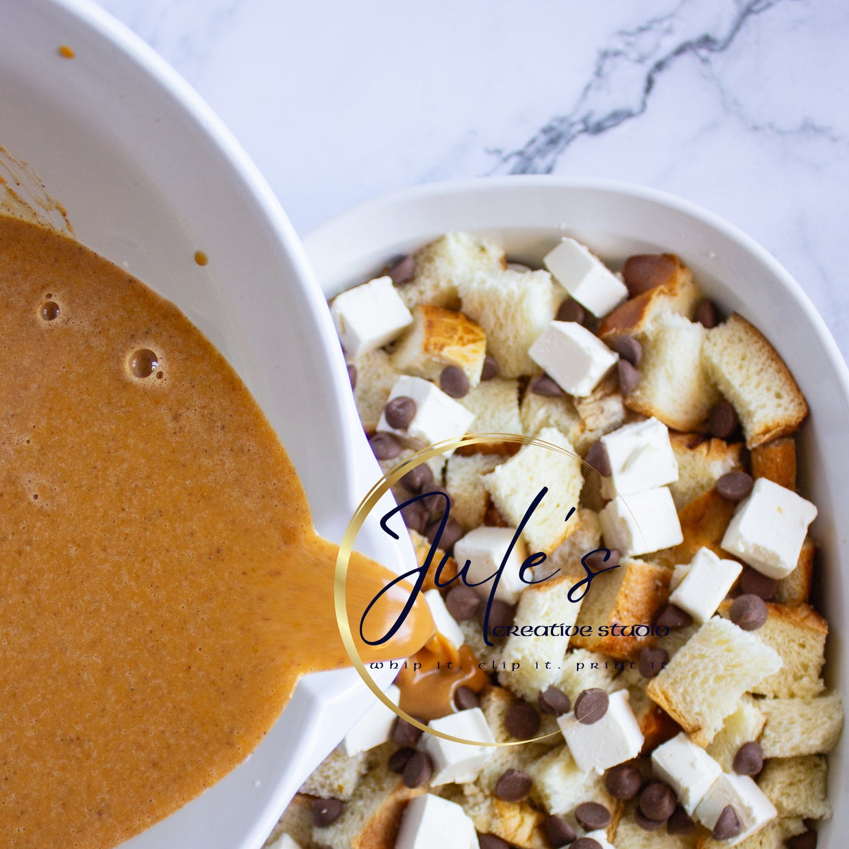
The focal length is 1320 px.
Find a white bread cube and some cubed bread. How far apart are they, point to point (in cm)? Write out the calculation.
White bread cube: at (754, 380), depth ≈ 36.9 cm
Cubed bread: at (712, 678), depth ≈ 35.5 cm
Offset across the image ≈ 8.4 cm
Depth offset = 36.9 - 35.5 = 1.4 cm
Distance = √(offset across the image² + depth offset²) = √(8.4² + 1.4²) = 8.5 cm
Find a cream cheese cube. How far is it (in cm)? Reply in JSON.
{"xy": [770, 529], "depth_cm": 35.9}
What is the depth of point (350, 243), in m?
0.376
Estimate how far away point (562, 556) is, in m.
0.374
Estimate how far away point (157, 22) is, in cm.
39.8
